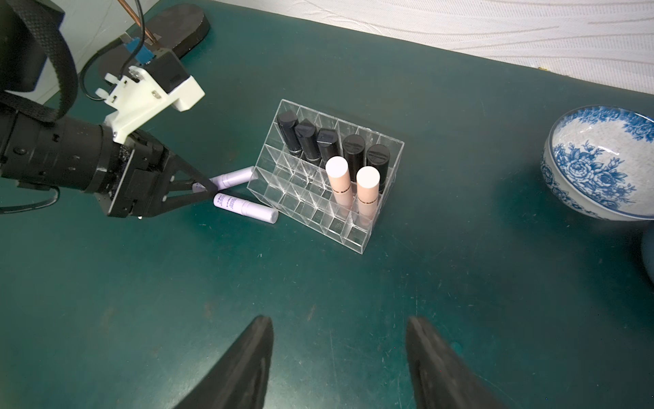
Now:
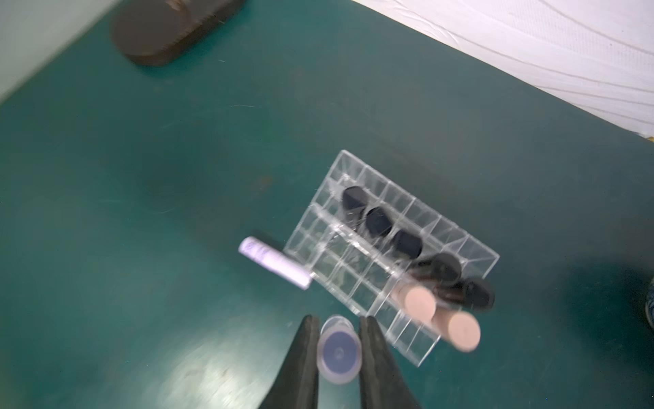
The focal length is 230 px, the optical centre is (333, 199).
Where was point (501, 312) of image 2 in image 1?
[435, 210]
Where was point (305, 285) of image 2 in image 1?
[271, 219]
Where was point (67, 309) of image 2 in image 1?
[66, 282]
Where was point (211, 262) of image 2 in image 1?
[191, 221]
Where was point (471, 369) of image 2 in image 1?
[417, 258]
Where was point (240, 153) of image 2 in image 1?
[212, 137]
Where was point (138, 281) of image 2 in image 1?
[129, 248]
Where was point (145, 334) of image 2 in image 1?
[137, 287]
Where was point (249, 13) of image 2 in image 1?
[213, 40]
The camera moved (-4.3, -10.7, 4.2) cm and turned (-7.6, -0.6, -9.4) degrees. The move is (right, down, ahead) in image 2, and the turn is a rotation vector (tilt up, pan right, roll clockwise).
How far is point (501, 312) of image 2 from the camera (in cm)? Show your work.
Same point in image 1: (435, 210)
Lens distortion: small, but non-square pixels can throw off triangulation
Depth by eye ≈ 22.5 cm
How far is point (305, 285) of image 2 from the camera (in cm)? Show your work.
Same point in image 1: (271, 219)
Lens distortion: small
Without the rotation = (271, 219) rotated by (7.6, 0.6, 9.4) degrees = (274, 178)
Parallax in y = 178 - 285 = -107 px
Pixels from centre = 178 - 199 = -21 px
Depth = (focal length * move down - pixels from centre * move ahead) / parallax = (230 * (-10.7) - (-21) * 4.2) / (-107) = (-2461 - (-88.2)) / (-107) = -2372.8 / (-107) = 22.2 cm
